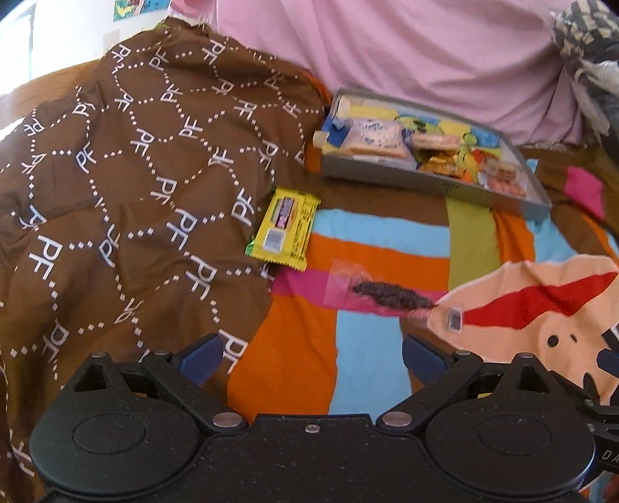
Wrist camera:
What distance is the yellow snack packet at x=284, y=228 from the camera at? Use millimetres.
approximately 284 mm
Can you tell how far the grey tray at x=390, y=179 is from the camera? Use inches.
approximately 13.5 in
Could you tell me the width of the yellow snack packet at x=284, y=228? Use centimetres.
approximately 5.0 cm
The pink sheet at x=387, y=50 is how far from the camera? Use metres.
approximately 0.420 m
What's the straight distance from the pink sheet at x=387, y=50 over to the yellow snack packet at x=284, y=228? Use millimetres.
approximately 428 mm
